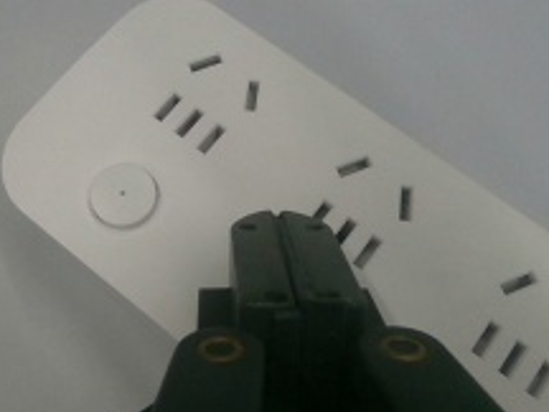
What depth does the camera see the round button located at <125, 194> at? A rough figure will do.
12 centimeters

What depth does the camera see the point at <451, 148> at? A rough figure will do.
17 centimeters

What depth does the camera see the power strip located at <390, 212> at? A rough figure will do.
12 centimeters

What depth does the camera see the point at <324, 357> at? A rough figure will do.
7 centimeters

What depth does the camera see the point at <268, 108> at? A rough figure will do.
13 centimeters

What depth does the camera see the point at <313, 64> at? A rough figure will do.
17 centimeters

